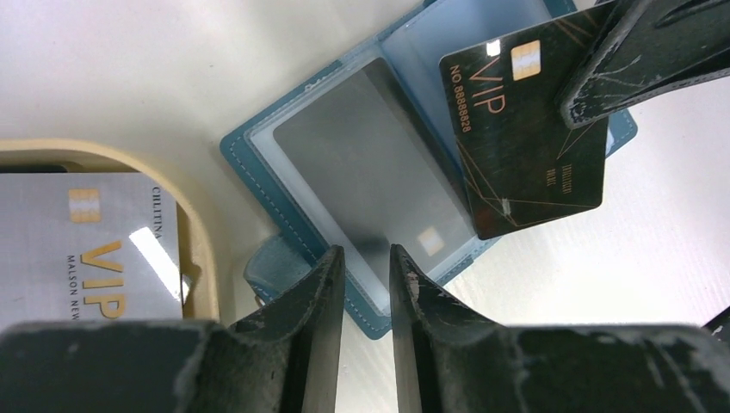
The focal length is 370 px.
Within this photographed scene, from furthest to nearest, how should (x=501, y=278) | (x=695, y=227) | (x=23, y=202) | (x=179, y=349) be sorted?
1. (x=695, y=227)
2. (x=501, y=278)
3. (x=23, y=202)
4. (x=179, y=349)

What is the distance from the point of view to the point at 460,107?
0.12m

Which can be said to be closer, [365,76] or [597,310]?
[365,76]

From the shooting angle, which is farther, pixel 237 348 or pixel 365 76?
pixel 365 76

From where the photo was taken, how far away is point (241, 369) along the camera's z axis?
0.136 feet

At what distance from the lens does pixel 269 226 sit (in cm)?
14.8

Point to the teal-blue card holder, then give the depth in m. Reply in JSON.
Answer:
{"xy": [344, 164], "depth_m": 0.146}

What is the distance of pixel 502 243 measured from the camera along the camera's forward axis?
0.567 ft

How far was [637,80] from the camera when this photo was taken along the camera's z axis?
112 mm

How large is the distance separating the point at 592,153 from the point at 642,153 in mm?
73

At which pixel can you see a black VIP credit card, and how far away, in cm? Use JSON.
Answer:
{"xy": [516, 129], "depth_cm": 13.1}

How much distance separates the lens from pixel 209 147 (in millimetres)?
142

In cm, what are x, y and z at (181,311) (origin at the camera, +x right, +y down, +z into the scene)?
(-6.7, 3.7, 13.1)

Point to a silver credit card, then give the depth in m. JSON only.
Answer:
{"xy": [87, 249], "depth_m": 0.122}

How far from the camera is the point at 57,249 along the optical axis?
11.9 centimetres

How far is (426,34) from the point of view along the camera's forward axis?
0.14m

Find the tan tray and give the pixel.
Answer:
[202,249]

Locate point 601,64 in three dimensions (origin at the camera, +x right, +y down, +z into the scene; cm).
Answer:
(6.8, -4.2, 10.9)

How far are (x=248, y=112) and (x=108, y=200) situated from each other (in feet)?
0.19

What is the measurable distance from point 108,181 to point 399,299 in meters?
0.10

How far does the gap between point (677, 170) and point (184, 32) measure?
24.0 centimetres
